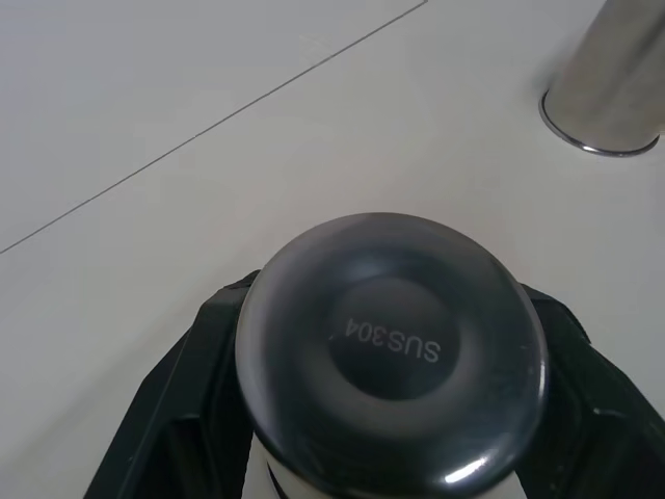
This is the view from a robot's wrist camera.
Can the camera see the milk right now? no
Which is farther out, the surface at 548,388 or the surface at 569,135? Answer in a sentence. Given the surface at 548,388 and the surface at 569,135, the farther one from the lens is the surface at 569,135.
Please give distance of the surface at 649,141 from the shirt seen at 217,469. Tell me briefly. I can't spot any shirt.
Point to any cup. 389,352
